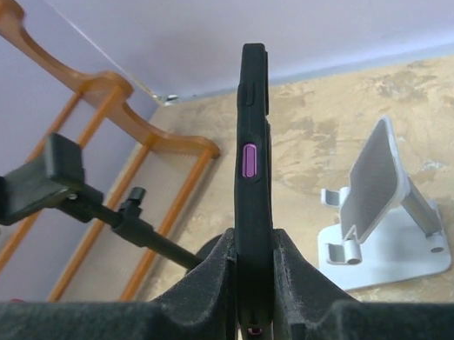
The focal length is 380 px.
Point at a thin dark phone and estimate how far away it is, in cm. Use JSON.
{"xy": [254, 223], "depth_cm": 12.6}
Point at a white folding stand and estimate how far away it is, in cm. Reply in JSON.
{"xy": [384, 247], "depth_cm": 32.1}
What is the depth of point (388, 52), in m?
0.454
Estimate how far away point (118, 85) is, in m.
0.459
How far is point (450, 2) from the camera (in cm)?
37.5
